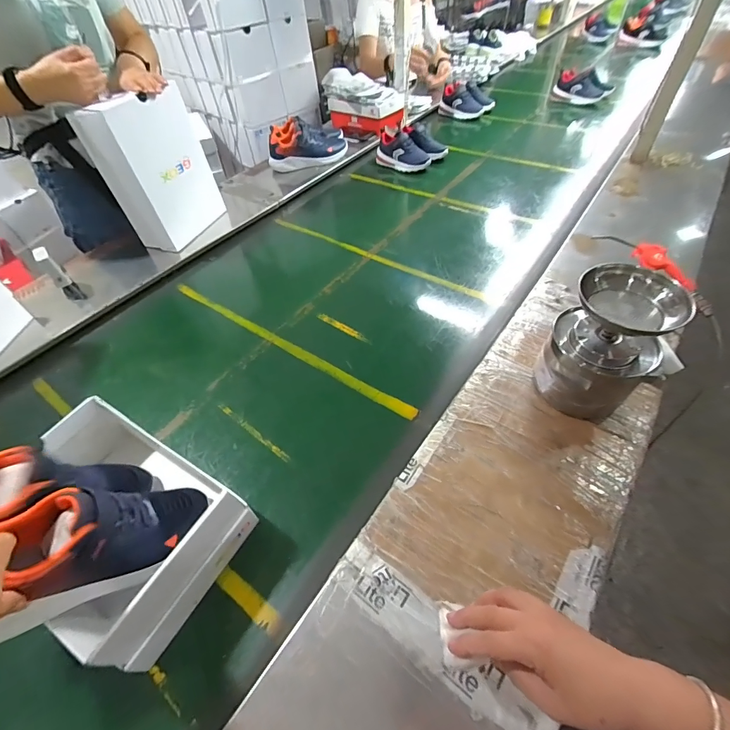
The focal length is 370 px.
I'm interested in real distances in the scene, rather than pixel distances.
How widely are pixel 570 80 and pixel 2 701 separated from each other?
2.84 m

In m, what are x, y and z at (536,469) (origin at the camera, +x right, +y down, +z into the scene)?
(0.244, 0.150, 0.531)

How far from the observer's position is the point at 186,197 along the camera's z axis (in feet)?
3.19

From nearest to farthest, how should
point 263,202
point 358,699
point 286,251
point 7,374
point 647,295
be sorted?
point 358,699, point 647,295, point 7,374, point 263,202, point 286,251

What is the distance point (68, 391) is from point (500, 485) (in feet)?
2.71

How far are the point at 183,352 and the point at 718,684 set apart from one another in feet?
5.75

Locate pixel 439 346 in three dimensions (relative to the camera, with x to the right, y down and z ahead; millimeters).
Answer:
(153, -37, 760)

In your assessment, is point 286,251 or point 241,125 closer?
point 241,125

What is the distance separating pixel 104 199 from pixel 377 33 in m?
1.52

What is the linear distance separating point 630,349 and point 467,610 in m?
0.41

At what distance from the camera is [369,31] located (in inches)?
68.39

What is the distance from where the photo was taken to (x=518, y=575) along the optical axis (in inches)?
17.75

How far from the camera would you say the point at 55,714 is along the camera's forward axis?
34.67 inches

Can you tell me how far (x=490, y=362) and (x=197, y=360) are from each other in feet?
3.27

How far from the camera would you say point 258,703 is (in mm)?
383

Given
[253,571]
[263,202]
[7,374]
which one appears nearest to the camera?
[253,571]

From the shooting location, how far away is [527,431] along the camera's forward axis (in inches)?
22.43

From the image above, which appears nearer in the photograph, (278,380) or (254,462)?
(254,462)

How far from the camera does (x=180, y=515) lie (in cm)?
49.2

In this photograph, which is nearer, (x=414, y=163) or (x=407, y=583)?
(x=407, y=583)

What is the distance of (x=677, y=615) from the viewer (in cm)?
102.2

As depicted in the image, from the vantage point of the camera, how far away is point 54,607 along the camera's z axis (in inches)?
15.28

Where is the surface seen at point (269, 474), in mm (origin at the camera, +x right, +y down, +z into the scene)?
(-151, 172, 584)
